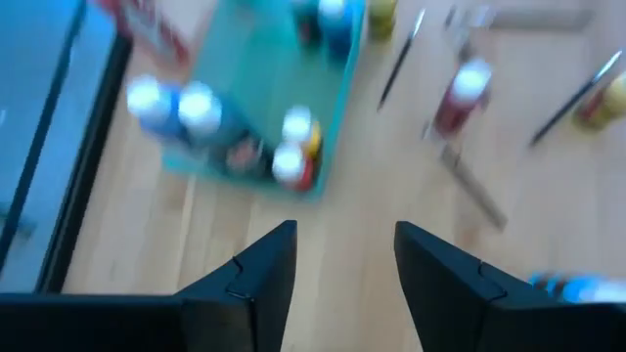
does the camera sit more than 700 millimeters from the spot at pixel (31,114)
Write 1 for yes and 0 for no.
0
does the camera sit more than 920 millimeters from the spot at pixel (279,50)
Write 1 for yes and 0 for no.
0
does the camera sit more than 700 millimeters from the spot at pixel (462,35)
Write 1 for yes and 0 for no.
0
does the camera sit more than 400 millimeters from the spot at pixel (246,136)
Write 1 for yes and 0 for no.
0
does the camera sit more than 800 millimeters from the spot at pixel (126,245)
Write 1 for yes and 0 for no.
0
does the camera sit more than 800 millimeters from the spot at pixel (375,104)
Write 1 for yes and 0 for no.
0
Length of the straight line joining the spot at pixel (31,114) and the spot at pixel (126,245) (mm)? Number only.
276
